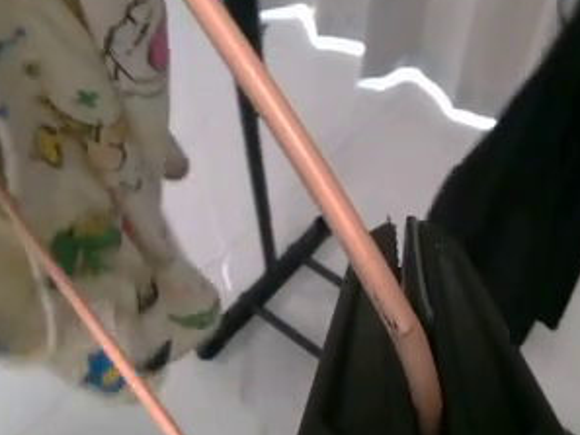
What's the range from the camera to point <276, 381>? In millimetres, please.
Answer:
roughly 1159 millimetres
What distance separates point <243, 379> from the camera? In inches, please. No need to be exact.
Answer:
roughly 46 inches
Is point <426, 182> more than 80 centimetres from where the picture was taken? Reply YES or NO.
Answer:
YES
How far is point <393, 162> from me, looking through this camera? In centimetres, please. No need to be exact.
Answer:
roughly 144 centimetres
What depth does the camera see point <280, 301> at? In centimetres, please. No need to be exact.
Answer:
roughly 125 centimetres
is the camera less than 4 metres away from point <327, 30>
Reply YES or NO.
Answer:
YES
